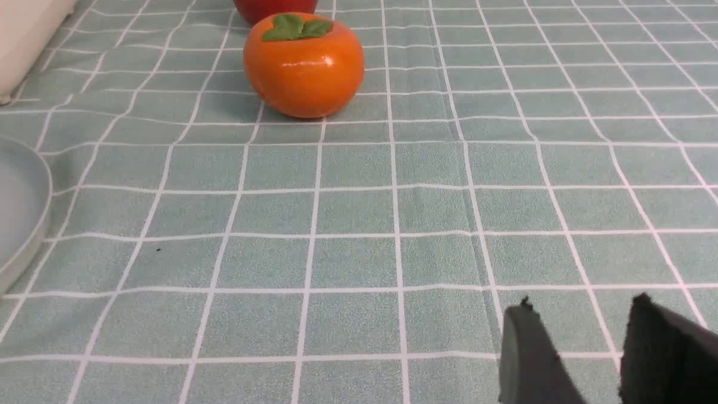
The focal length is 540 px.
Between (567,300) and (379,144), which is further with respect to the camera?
(379,144)

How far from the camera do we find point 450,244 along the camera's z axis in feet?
0.977

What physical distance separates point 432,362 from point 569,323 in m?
0.070

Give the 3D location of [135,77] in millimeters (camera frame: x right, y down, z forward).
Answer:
(-180, -100, 447)

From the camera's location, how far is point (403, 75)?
442 mm

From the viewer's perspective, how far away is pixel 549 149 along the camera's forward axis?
1.182 feet

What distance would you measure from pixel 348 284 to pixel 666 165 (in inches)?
8.67

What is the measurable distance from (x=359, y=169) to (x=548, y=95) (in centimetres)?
16.7

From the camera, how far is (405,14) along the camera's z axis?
0.532 metres

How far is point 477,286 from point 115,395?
175 millimetres

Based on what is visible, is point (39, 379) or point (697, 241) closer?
point (39, 379)

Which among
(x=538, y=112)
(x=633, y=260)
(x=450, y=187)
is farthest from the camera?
(x=538, y=112)

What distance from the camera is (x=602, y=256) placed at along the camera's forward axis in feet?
0.943

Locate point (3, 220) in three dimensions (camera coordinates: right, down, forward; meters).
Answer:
(-0.202, 0.010, 0.314)

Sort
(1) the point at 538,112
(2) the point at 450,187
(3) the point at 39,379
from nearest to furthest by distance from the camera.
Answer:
(3) the point at 39,379 → (2) the point at 450,187 → (1) the point at 538,112

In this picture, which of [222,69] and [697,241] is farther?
[222,69]

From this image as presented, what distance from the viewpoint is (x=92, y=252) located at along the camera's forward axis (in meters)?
0.300

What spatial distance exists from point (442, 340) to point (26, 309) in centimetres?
20.5

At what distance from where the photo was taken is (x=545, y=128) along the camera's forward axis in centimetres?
37.9

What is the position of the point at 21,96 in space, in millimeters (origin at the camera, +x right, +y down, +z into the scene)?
(-257, -80, 423)

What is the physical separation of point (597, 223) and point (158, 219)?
252mm

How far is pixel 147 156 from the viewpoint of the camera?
0.362 meters

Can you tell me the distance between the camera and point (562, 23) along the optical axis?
50.6 centimetres
